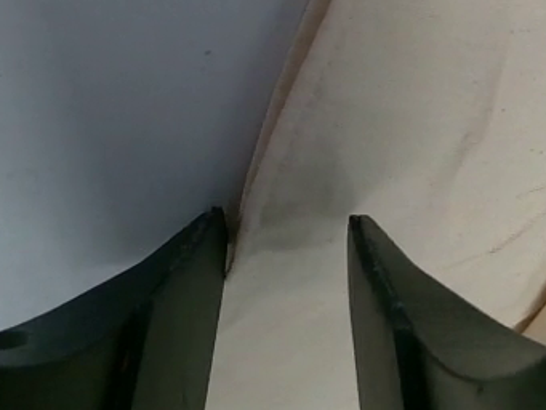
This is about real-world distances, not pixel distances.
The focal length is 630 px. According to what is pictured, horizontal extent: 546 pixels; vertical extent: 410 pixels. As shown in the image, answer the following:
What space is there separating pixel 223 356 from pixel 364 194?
0.224 feet

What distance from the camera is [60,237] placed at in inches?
5.49

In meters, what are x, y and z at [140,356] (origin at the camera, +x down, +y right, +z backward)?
(0.018, -0.016, -0.080)

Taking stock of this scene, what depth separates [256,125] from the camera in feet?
0.443

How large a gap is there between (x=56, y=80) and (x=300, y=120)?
0.051 meters

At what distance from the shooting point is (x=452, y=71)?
14.0cm

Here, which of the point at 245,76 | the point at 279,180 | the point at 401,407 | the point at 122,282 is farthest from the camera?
the point at 279,180

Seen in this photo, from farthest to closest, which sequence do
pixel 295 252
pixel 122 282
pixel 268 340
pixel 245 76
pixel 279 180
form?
1. pixel 268 340
2. pixel 295 252
3. pixel 279 180
4. pixel 245 76
5. pixel 122 282

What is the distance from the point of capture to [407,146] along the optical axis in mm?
154

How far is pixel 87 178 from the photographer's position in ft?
0.429

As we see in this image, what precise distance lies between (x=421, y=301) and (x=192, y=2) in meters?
0.064

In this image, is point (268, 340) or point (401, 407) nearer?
point (401, 407)

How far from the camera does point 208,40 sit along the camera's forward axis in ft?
0.383

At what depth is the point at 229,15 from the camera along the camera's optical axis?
114 millimetres

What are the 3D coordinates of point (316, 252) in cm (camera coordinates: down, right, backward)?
(1.3, 1.2, -17.3)

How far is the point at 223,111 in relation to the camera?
0.129 m

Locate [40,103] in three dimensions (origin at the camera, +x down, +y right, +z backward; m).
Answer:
(-0.019, -0.042, -0.115)

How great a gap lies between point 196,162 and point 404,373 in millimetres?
84

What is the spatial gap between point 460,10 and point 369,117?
0.031 m

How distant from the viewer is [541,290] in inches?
8.84

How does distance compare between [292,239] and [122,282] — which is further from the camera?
[292,239]

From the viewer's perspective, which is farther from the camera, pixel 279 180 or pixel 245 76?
pixel 279 180

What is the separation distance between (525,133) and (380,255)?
0.076 metres
